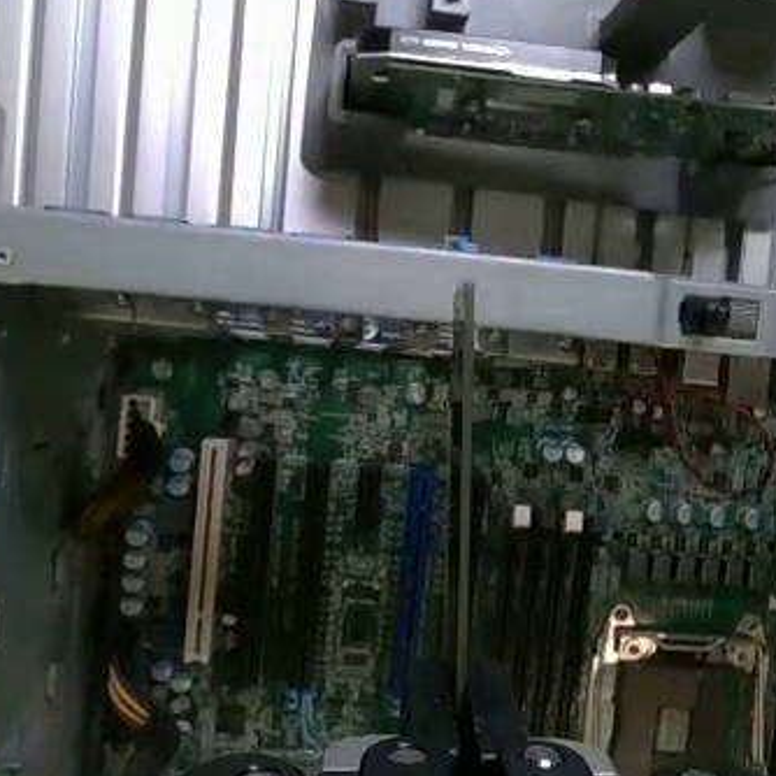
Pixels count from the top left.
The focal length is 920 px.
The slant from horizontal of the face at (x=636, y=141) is 89 deg.
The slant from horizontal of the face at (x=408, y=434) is 2 deg.
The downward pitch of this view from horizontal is 84 deg.
